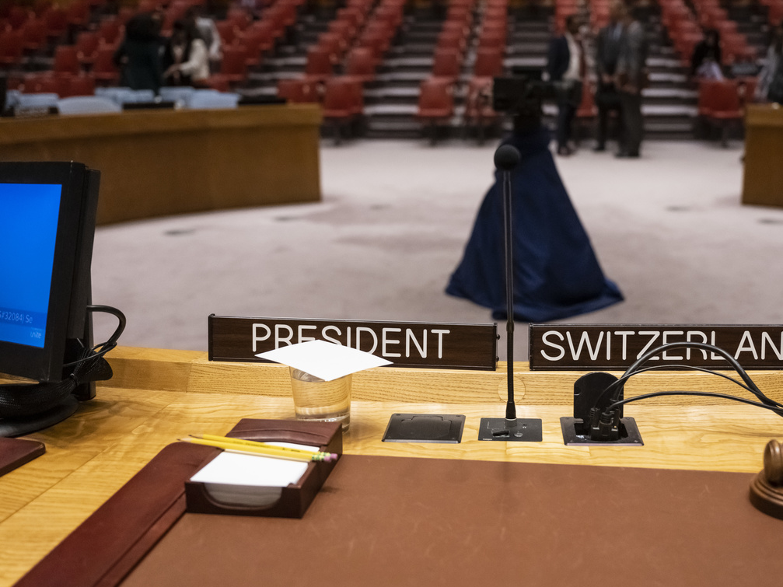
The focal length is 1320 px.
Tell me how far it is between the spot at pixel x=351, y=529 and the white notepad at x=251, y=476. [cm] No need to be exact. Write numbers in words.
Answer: Fourteen centimetres
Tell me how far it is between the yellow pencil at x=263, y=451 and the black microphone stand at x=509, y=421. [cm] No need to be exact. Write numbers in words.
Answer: Thirty-four centimetres
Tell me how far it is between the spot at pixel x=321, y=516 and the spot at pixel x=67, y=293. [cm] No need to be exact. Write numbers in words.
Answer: Forty-eight centimetres
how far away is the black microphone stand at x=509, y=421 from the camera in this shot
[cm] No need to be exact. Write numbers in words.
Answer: One hundred seventy-three centimetres
